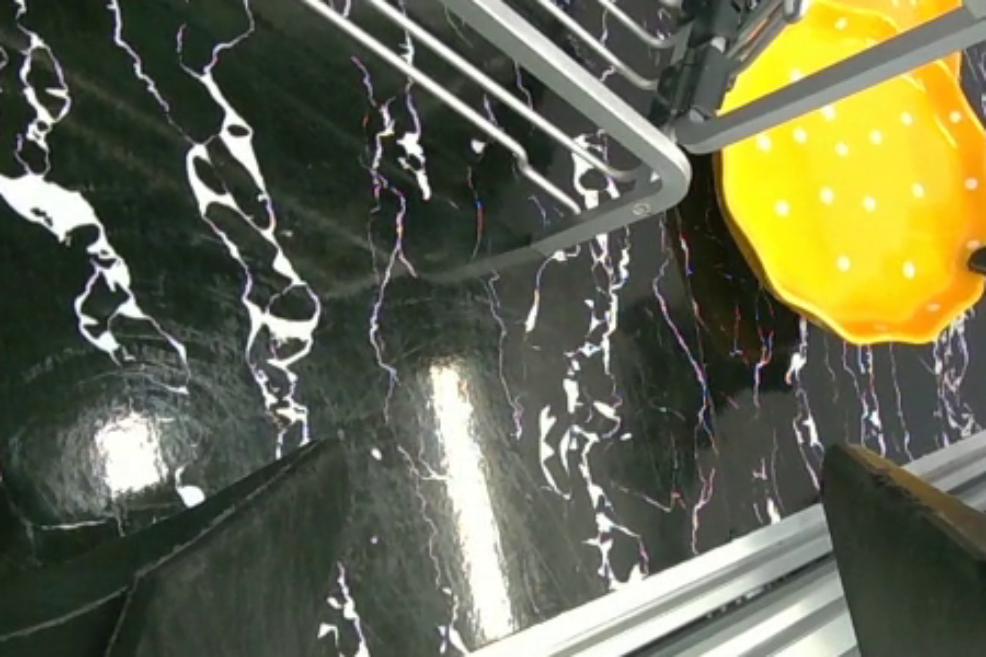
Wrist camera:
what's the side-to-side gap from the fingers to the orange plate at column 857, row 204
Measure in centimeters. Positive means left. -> -14
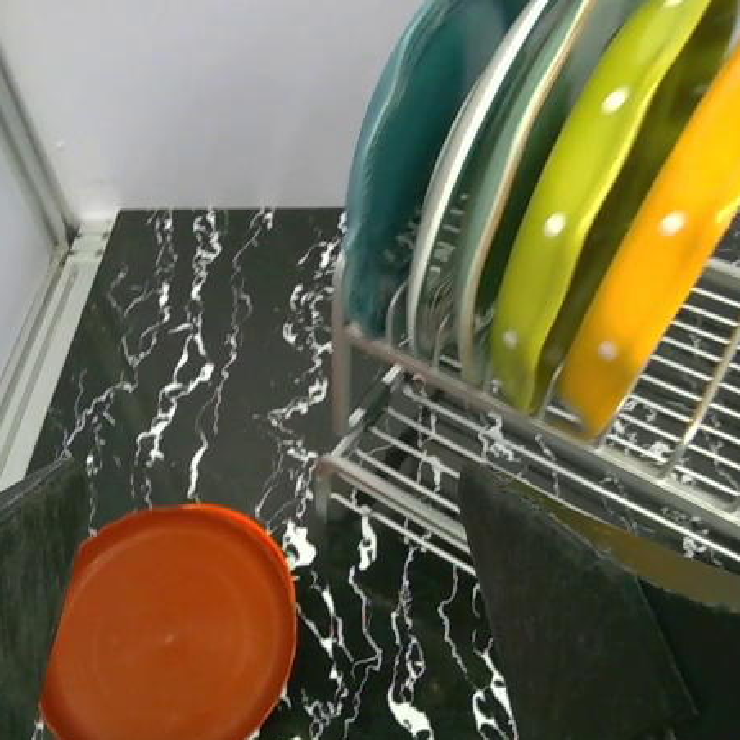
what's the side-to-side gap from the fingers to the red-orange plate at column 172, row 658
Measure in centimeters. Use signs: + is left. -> 7
